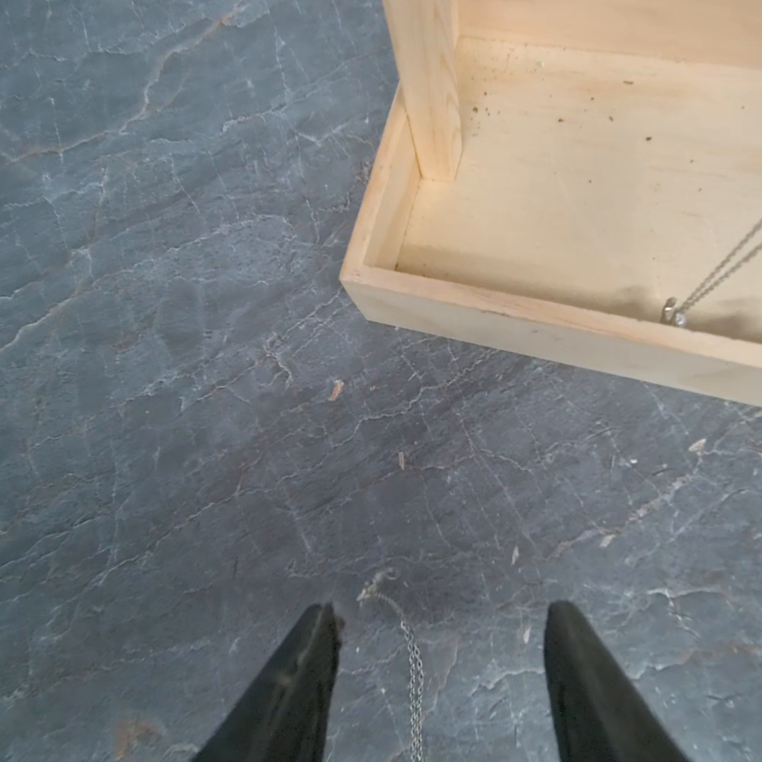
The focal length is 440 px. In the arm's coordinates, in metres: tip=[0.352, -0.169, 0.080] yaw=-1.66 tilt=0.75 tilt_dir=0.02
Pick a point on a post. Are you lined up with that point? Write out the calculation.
Post: at (421, 78)
Going straight down, the gripper lands at: (450, 587)
Offset right in the picture ~ -0.002 m
Offset up in the picture ~ 0.159 m
Picture right, in the arm's axes = (cos(yaw), sin(yaw)) = (cos(-1.66), sin(-1.66)) = (-0.089, -0.996)
Picture up, in the arm's axes = (-sin(yaw), cos(yaw)) = (0.996, -0.089)
Move = offset right * picture right + offset up * picture up = -0.002 * (-0.089, -0.996) + 0.159 * (0.996, -0.089) = (0.159, -0.012) m
Target = tip + move = (0.352, -0.169) + (0.159, -0.012) = (0.511, -0.181) m
Length of the move = sqrt(0.159**2 + (-0.012)**2) = 0.159 m
Lined up (within 0.02 m)? 0.159 >= 0.02, so no
